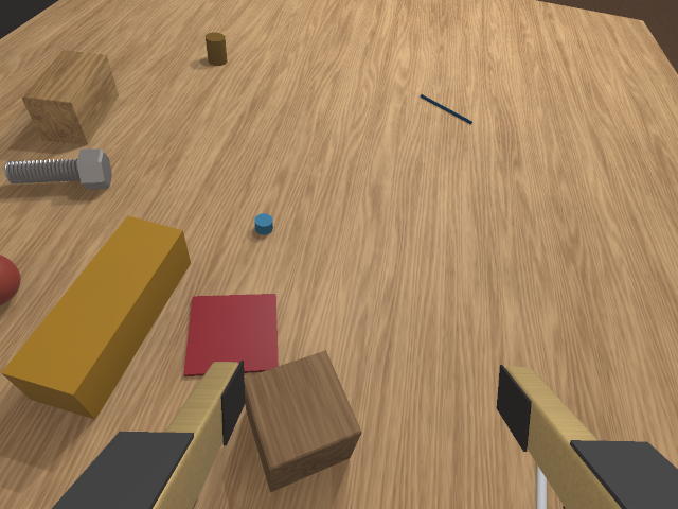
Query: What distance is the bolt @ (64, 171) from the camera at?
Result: 387 mm
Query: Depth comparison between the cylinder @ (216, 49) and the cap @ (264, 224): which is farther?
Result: the cylinder
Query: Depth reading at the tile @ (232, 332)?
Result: 326 mm
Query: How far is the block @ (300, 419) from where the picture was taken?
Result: 243 mm
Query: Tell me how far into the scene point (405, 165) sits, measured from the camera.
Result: 477 mm
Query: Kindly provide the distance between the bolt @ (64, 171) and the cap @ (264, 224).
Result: 181 mm
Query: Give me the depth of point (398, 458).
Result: 286 mm
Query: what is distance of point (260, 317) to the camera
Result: 337 mm
